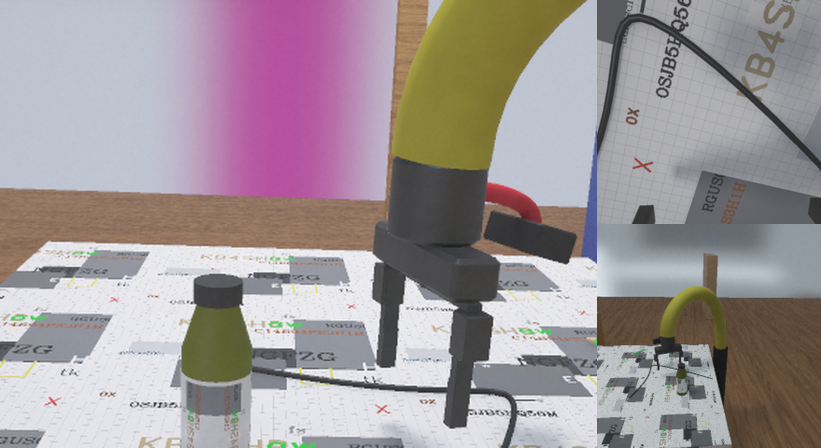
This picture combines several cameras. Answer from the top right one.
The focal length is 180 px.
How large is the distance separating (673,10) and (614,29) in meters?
0.042

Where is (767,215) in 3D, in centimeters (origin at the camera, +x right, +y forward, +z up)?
(5.6, 17.4, -9.9)

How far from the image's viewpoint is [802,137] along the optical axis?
6.02 inches

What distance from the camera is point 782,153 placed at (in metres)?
0.156

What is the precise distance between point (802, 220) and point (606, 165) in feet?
0.617

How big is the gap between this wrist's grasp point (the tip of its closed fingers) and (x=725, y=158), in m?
0.045

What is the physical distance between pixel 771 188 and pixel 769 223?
1.61 inches

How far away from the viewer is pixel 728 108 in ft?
0.465

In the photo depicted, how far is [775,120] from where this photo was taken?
14.2 centimetres

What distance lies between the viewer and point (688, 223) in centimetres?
17.0

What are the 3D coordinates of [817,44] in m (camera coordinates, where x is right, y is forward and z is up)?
(0.079, 0.133, 0.049)

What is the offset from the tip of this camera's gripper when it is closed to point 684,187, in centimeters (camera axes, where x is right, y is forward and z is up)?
(-3.7, 4.5, -0.5)

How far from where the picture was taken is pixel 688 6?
0.121 metres

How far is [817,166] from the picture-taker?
15.8 cm

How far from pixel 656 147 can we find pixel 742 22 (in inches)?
4.47

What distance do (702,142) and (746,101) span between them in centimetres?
4.8

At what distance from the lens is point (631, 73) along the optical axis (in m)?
0.130

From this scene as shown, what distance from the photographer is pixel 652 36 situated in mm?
124

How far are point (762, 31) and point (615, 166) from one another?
155 mm

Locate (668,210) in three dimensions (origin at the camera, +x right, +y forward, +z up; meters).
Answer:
(-0.037, 0.165, -0.090)
